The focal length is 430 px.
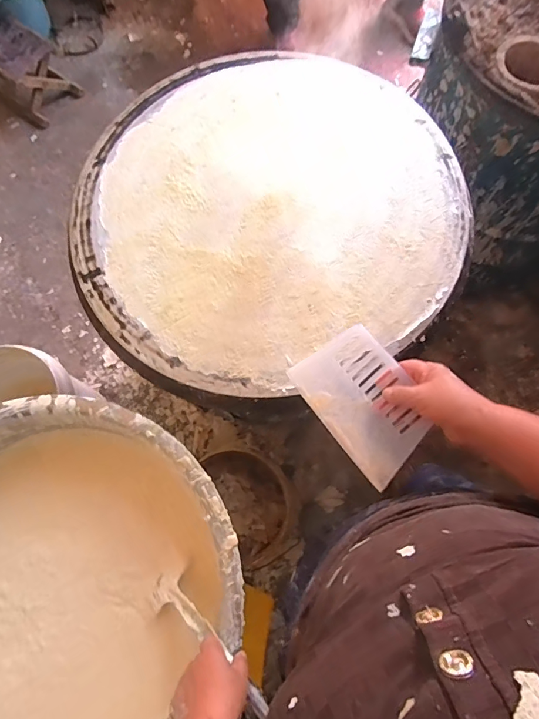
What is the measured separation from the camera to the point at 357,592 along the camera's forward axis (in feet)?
0.986

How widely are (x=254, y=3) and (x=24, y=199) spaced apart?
1287mm

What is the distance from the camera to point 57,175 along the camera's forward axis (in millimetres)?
1589

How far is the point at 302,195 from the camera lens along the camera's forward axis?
67.0 centimetres

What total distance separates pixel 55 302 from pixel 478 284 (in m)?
1.393

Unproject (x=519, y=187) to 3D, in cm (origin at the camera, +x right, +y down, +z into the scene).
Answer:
(53.2, -36.5, 90.6)

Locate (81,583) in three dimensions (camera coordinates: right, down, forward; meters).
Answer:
(-0.294, 0.349, 0.667)

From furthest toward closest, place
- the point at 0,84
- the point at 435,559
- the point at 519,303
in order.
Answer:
the point at 0,84
the point at 519,303
the point at 435,559

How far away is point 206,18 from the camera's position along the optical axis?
5.955 feet

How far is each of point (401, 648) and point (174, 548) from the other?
0.523 m

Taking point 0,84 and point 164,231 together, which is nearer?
point 164,231

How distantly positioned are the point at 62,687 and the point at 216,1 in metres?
2.333

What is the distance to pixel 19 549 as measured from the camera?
26.72 inches

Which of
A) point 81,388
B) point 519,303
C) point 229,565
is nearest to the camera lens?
point 229,565

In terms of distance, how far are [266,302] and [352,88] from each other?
1.426 feet

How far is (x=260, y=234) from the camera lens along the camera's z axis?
25.74 inches

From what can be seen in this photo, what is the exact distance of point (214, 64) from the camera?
0.773 metres

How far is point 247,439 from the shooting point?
4.169ft

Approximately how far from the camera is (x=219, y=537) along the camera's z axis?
588 mm

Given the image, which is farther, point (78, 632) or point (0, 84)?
point (0, 84)

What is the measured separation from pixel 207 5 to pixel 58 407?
1977 mm

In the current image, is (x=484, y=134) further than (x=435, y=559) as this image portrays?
Yes

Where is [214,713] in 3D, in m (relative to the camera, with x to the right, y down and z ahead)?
(-0.054, 0.342, 0.412)
